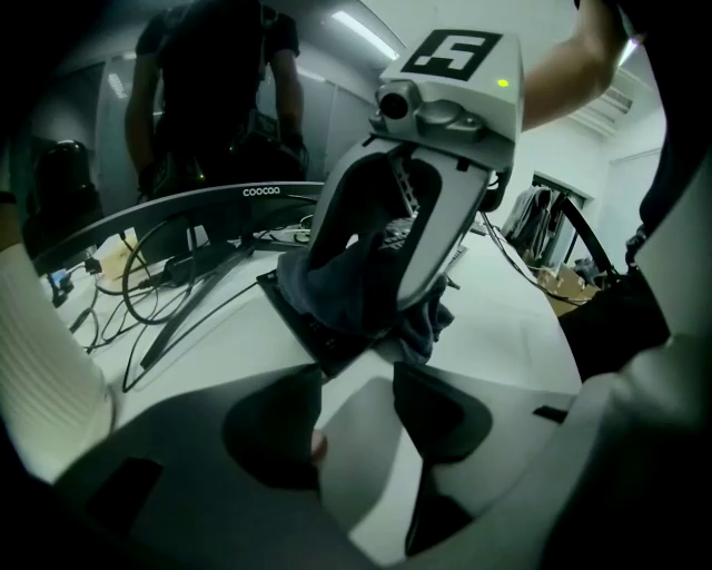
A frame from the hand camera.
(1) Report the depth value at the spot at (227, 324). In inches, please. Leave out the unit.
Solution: 5.2
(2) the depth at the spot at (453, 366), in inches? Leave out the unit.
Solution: 4.7
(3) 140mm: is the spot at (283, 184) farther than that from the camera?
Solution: Yes.
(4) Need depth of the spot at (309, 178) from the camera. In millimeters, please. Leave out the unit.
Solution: 203
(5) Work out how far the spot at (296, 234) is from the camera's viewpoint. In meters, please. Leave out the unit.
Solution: 0.365
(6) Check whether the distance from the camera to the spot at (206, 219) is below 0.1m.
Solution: No.
